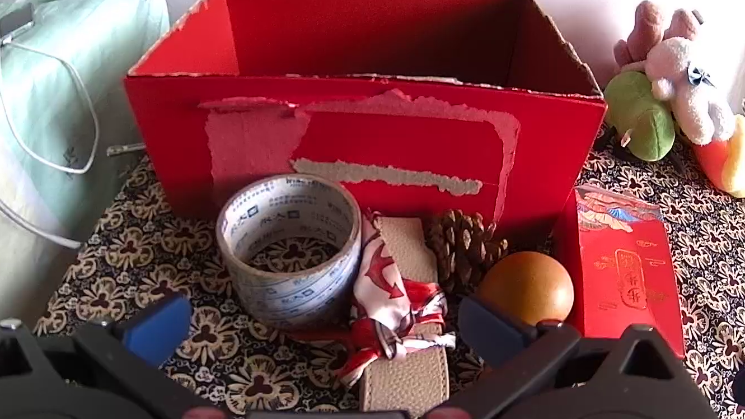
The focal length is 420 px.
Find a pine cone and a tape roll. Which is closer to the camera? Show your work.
Pine cone: at (463, 246), depth ≈ 23.8 cm
Tape roll: at (293, 205), depth ≈ 28.4 cm
Compare the depths: 23.8 < 28.4
Answer: pine cone
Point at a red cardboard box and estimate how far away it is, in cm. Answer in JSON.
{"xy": [429, 96], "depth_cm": 21.6}
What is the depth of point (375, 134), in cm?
23.9
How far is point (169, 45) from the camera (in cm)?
28.0
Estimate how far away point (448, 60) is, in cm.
39.5
